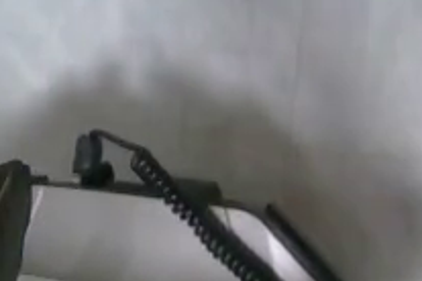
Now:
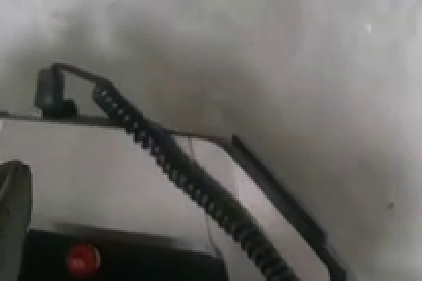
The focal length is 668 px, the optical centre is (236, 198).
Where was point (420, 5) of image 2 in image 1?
out of view
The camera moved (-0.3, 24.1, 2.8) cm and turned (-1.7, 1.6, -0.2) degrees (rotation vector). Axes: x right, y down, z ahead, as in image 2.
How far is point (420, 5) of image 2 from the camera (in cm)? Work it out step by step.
Match in image 1: out of view, so can't triangulate
Depth by eye ≈ 74.3 cm
